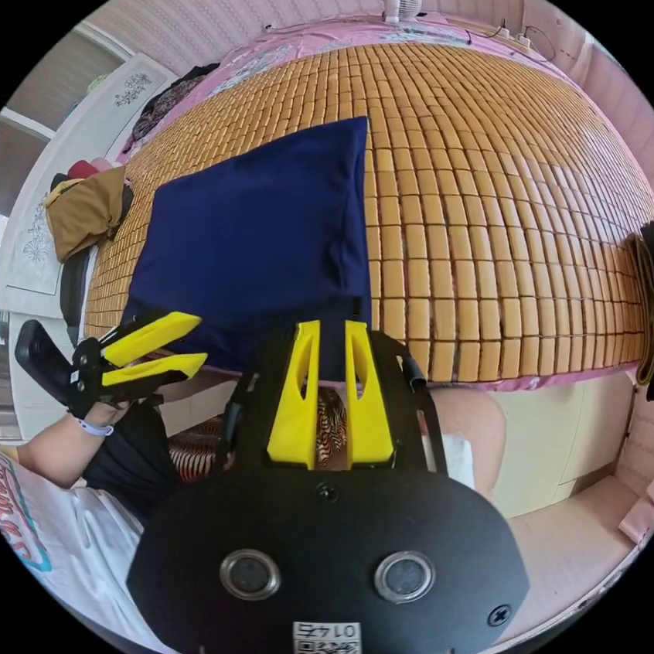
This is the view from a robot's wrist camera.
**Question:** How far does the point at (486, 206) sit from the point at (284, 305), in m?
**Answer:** 0.270 m

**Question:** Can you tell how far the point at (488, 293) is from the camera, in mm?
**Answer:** 190 mm

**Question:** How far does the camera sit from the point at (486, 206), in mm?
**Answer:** 191 mm

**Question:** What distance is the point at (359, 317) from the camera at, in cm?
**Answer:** 21.3 cm

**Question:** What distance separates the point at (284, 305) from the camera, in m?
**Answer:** 0.241 m

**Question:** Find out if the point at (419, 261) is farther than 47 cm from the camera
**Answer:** no

